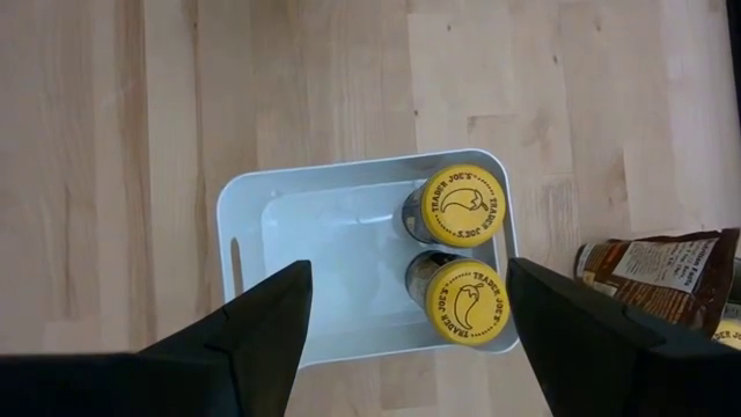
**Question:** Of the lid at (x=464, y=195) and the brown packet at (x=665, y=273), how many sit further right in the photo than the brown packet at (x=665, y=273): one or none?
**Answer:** none

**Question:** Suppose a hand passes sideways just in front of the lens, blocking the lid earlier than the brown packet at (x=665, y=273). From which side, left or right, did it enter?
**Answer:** left

